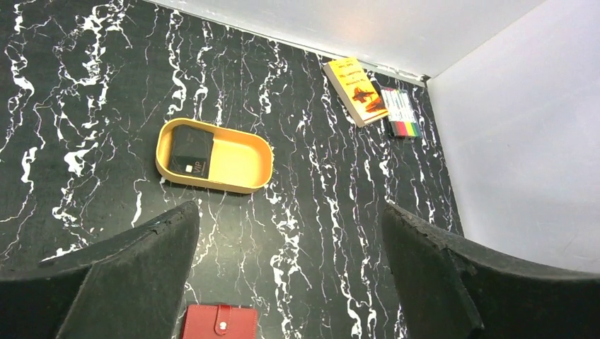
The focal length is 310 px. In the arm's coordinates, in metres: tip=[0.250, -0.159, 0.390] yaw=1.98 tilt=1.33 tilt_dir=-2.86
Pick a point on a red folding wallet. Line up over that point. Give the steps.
Red folding wallet: pixel (223, 321)
Where the gripper would land: (175, 275)
Offset right in the picture ≈ 0.073 m
Offset up in the picture ≈ -0.062 m
Picture right, in the arm's axes = (cos(yaw), sin(yaw)) = (cos(1.98), sin(1.98)) = (-0.398, 0.917)
Picture up, in the arm's axes = (-sin(yaw), cos(yaw)) = (-0.917, -0.398)
Move = offset right × picture right + offset up × picture up = 0.073 × (-0.398, 0.917) + (-0.062) × (-0.917, -0.398) = (0.028, 0.092) m
Goal = tip + move = (0.250, -0.159) + (0.028, 0.092) = (0.278, -0.067) m
Length of the move = √(0.028² + 0.092²) = 0.096 m
Lined up before moving (within 0.02 m)? 0.096 ≥ 0.02, so no
